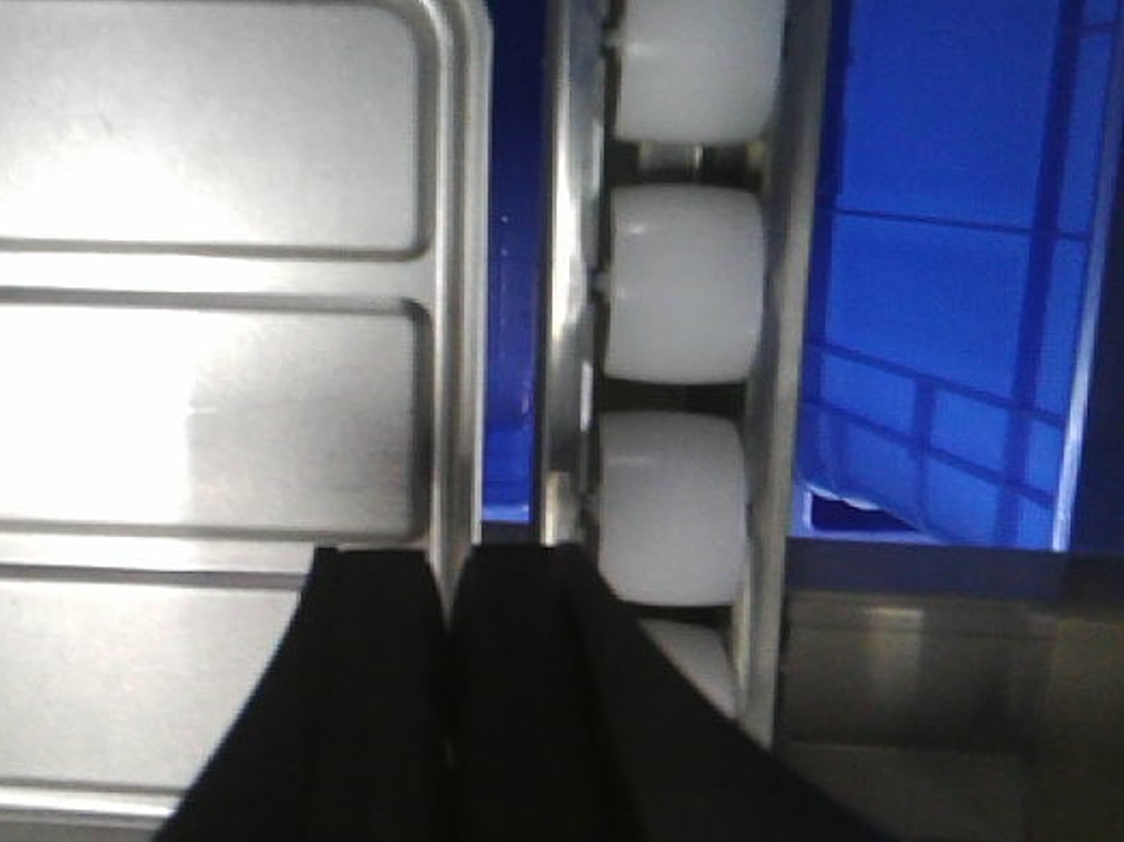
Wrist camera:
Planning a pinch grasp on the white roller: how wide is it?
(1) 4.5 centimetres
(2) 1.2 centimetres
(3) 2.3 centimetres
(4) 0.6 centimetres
(3) 2.3 centimetres
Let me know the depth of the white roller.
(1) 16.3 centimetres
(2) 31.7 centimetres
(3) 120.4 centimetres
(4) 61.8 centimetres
(1) 16.3 centimetres
